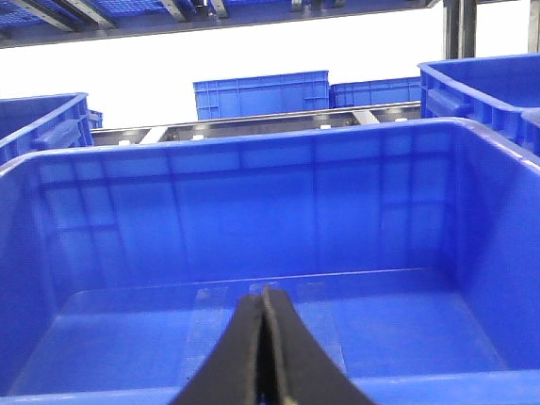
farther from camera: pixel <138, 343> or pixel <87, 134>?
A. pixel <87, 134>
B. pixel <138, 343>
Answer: A
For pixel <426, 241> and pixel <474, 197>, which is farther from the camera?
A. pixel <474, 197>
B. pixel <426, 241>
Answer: B
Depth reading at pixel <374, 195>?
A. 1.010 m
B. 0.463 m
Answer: B
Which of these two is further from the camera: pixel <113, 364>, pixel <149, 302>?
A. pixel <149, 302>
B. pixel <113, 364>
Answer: A
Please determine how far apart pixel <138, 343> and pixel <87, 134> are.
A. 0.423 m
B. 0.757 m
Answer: A
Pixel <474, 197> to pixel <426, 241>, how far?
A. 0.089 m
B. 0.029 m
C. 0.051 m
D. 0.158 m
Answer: A
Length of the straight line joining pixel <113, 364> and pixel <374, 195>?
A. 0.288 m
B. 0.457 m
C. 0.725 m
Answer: A
